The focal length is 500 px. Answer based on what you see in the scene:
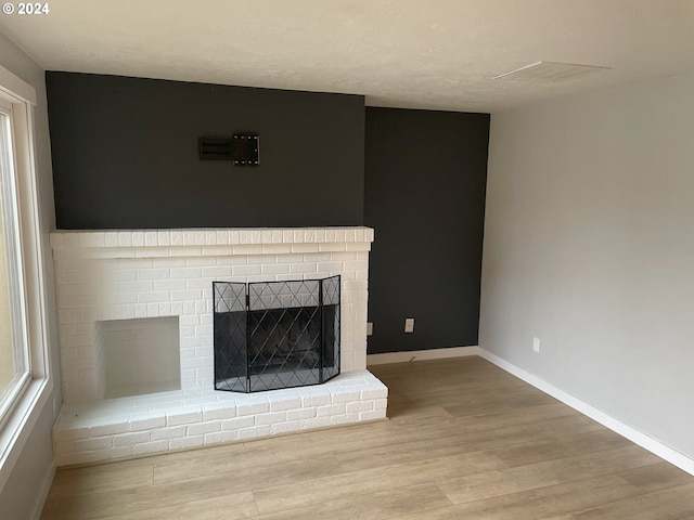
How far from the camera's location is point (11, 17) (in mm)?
1895

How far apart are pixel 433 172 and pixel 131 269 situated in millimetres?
2495

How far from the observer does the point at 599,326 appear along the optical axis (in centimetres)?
333

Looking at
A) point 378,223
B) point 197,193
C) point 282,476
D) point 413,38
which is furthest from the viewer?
point 378,223

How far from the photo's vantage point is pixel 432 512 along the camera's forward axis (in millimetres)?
2389

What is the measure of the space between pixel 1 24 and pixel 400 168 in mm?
2830

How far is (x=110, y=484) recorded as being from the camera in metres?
2.57

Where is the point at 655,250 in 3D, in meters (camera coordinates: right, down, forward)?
(1.78, -0.05, 2.91)

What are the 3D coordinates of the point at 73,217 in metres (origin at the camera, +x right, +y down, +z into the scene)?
(-1.63, -0.25, 3.00)

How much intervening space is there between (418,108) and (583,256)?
172 cm

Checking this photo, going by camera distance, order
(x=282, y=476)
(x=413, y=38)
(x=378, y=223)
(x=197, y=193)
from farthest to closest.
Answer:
1. (x=378, y=223)
2. (x=197, y=193)
3. (x=282, y=476)
4. (x=413, y=38)

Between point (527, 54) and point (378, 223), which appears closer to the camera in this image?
point (527, 54)

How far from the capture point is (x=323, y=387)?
3.28 meters

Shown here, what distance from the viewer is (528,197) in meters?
3.95

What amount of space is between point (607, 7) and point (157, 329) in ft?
9.87

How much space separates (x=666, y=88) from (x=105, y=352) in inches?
147

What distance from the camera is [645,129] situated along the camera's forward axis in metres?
2.95

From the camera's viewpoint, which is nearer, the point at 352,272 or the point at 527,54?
the point at 527,54

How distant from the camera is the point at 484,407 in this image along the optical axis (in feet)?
11.6

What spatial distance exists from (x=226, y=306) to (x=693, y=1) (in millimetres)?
2720

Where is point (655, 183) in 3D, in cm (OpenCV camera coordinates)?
(178, -44, 290)

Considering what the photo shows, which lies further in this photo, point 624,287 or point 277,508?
point 624,287

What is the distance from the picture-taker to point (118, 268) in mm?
3008
